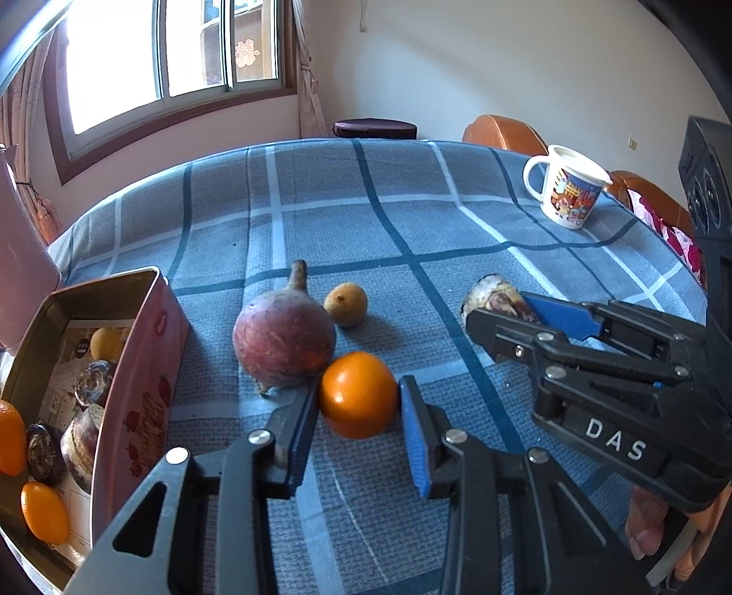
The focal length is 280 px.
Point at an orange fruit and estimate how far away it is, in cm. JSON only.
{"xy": [357, 394], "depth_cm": 10.4}
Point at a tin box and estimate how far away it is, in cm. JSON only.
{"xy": [137, 366], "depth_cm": 10.3}
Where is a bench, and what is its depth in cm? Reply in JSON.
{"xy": [411, 206], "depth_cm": 28.5}
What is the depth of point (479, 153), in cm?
31.7
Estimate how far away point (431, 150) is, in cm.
30.5
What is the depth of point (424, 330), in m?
0.170
